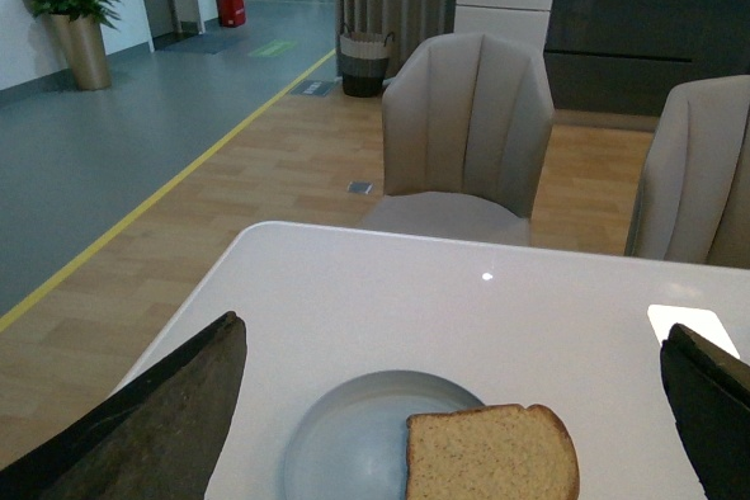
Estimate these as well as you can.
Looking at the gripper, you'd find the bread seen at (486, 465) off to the right in this shot.
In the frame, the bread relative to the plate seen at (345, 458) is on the right.
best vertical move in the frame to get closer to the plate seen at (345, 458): down
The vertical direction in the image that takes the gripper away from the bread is up.
